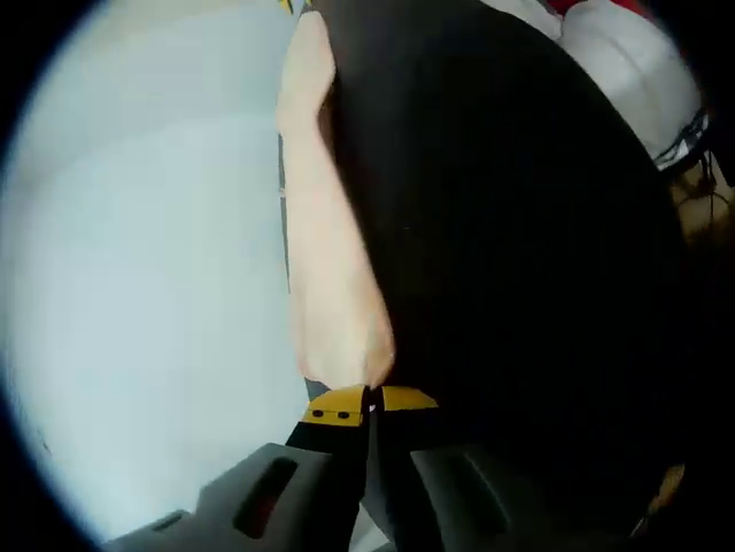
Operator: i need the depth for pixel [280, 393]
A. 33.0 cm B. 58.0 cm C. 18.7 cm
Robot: B. 58.0 cm
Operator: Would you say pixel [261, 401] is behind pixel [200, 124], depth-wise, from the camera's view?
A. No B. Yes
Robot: A. No
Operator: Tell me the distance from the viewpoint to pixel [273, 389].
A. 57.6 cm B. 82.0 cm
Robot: A. 57.6 cm
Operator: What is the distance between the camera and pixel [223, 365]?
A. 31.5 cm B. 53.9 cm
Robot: B. 53.9 cm
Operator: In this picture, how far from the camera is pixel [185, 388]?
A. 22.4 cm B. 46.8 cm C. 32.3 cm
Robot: B. 46.8 cm
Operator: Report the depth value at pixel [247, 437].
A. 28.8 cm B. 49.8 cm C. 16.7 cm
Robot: B. 49.8 cm
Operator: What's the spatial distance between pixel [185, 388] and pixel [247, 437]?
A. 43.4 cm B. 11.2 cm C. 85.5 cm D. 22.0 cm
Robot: D. 22.0 cm
